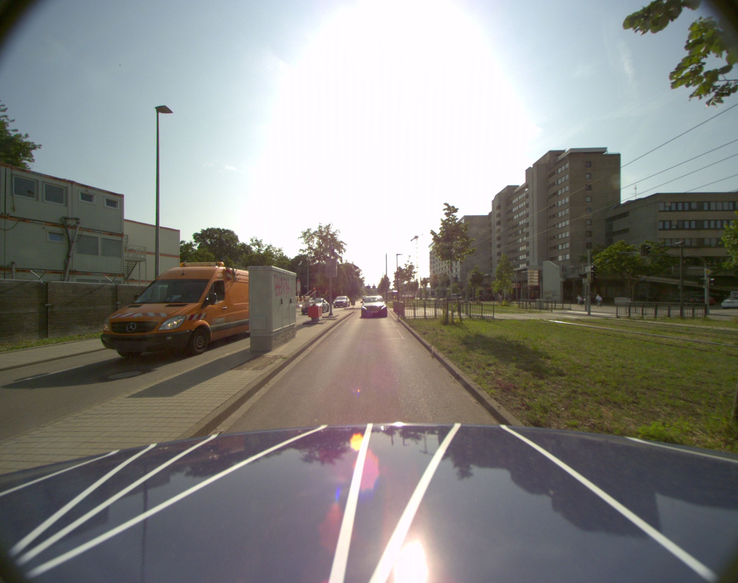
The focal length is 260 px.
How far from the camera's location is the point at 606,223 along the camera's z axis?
200ft

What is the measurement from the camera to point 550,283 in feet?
166

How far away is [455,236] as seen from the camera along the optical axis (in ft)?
37.1

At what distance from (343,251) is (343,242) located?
2.47 m

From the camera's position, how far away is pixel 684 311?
1519 cm

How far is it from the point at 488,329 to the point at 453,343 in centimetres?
444

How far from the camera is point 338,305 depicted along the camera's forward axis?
119 ft

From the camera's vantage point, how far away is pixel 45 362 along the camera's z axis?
266 inches

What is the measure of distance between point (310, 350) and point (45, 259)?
1906cm

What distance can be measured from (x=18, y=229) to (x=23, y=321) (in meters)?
10.7

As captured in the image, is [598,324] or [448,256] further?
[598,324]

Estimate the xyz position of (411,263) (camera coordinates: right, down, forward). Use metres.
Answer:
(5.12, -3.89, 32.62)

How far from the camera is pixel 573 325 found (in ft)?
40.7

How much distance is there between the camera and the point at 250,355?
6526 millimetres

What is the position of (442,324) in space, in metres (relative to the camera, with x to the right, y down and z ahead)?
(3.26, 1.36, 11.79)

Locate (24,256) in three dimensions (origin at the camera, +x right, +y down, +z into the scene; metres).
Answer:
(-19.31, -2.11, 14.47)

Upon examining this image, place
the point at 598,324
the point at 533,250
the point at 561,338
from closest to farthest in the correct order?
the point at 561,338, the point at 598,324, the point at 533,250

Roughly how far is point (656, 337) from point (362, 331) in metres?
11.0

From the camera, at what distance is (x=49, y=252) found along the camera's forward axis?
15.3 meters

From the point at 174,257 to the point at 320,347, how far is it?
27707mm

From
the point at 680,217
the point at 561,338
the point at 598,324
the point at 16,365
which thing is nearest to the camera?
the point at 16,365

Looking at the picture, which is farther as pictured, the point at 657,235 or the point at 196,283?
the point at 657,235

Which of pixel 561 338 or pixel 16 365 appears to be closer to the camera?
pixel 16 365
